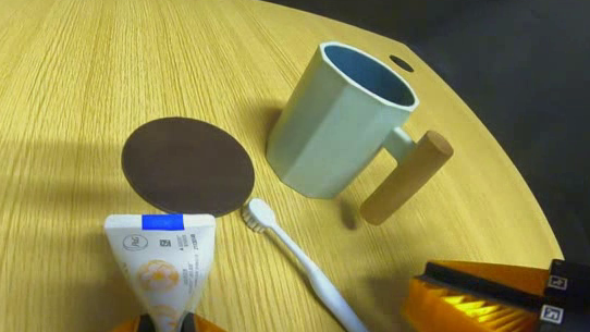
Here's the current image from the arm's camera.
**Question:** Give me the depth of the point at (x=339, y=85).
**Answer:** 8.0 in

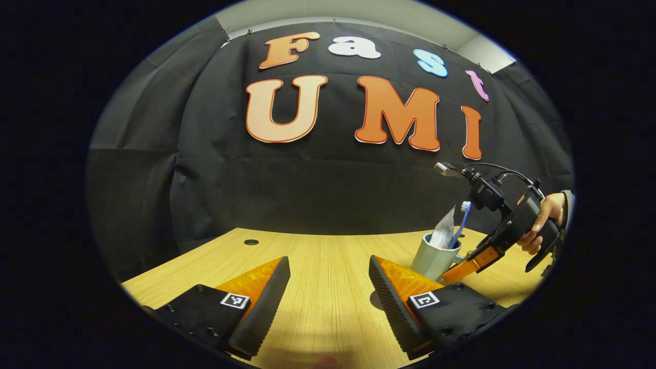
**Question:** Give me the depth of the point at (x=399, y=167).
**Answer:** 23.1 in

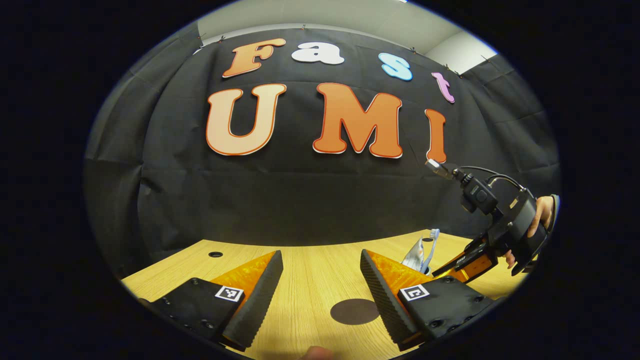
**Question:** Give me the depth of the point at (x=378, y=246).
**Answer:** 22.8 in

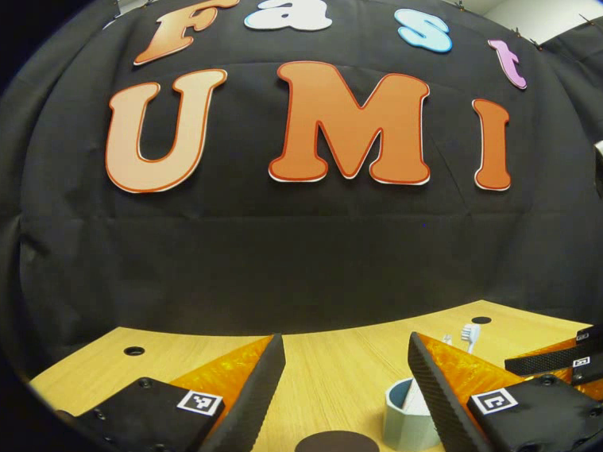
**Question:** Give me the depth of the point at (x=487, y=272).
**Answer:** 23.3 in

